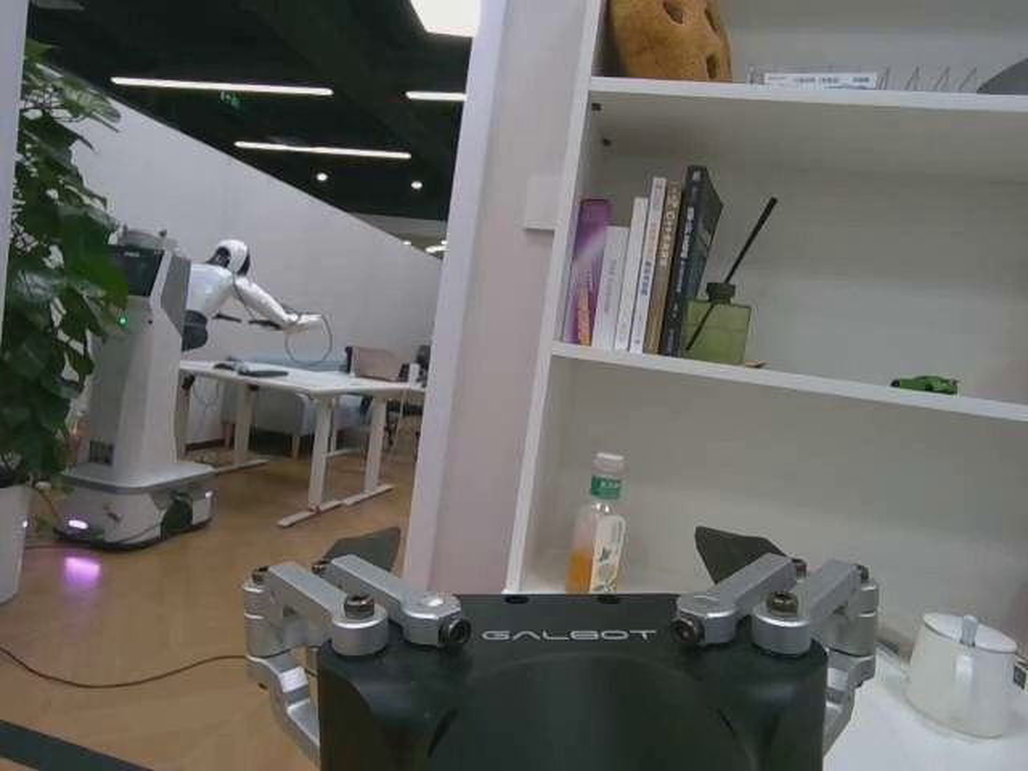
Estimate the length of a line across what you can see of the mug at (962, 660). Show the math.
Real span ~ 11.5 cm
Edges: (953, 729), (968, 616)
Span in pixels = sqrt((968 - 953)**2 + (729 - 616)**2) = 114 px
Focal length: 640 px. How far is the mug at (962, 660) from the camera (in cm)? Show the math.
Depth = focal length * real span / span in pixels = 640 * 11.5 / 114 = 64.6 cm
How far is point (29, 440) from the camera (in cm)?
202.8
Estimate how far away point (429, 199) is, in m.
6.748
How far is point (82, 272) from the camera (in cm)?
205.5
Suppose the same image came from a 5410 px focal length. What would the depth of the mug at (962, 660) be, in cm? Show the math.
Depth = focal length * real span / span in pixels = 5410 * 11.5 / 114 = 545.7 cm
